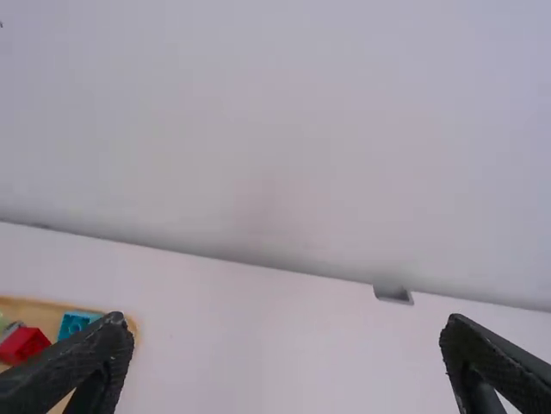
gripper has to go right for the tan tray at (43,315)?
no
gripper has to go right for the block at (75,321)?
no
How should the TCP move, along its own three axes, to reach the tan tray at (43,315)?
You'd move 292 mm to the left, 220 mm down and 237 mm forward.
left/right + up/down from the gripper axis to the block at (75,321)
To center the block at (75,321) on the tool axis, the gripper moves 241 mm to the left and 213 mm down.
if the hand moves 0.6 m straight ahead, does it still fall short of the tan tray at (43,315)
no
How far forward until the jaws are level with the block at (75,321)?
The block at (75,321) is 220 mm ahead.
